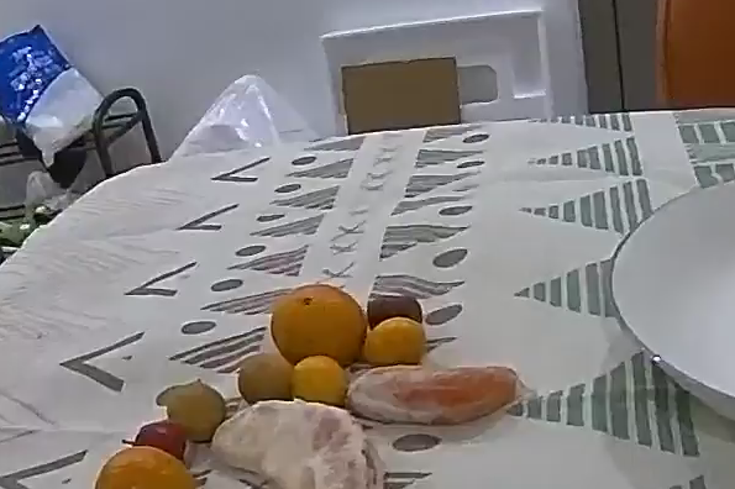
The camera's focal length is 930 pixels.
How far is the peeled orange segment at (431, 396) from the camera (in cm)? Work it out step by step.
Physical size ≈ 7.2 cm
Edge pixels: (348, 396), (521, 396)
Apparent size = 521 - 348 = 173 px
Depth = focal length * physical size / apparent size = 930 * 7.2 / 173 = 38.7 cm
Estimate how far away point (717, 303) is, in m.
0.41
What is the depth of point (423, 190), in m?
0.57
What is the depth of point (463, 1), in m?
1.80
